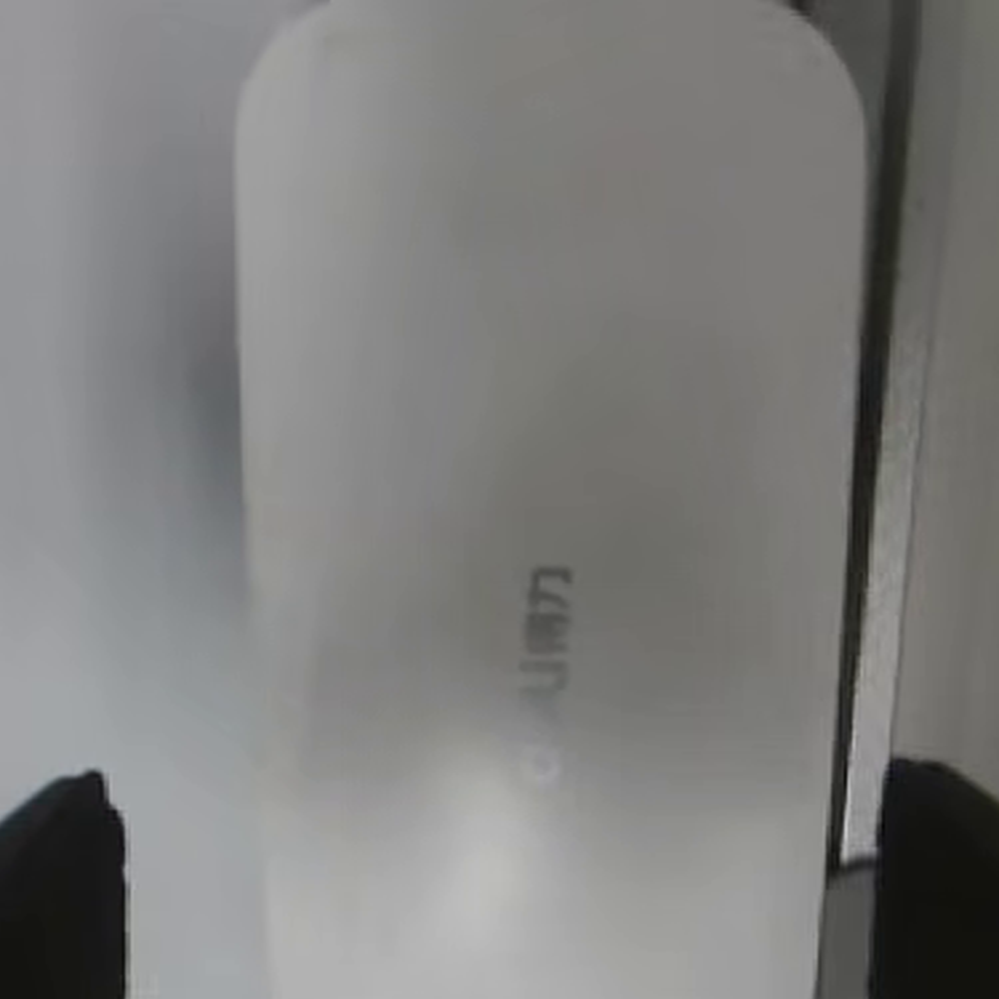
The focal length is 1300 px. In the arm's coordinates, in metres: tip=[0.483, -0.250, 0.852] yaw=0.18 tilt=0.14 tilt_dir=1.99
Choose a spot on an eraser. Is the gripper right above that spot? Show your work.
Eraser: pixel (544, 608)
Spot straight below the gripper: (497, 738)
Error right in the picture: about 0.005 m
Error up in the picture: about 0.016 m
Picture right, in the arm's axes = (cos(yaw), sin(yaw)) = (cos(0.18), sin(0.18)) = (0.984, 0.179)
Picture up, in the arm's axes = (-sin(yaw), cos(yaw)) = (-0.179, 0.984)
Move = error right * picture right + error up * picture up = 0.005 * (0.984, 0.179) + 0.016 * (-0.179, 0.984) = (0.002, 0.017) m
Goal = tip + move = (0.483, -0.250) + (0.002, 0.017) = (0.485, -0.233) m
Length of the move = sqrt(0.002^2 + 0.017^2) = 0.017 m
Lined up (within 0.02 m)? 0.017 < 0.02, so yes
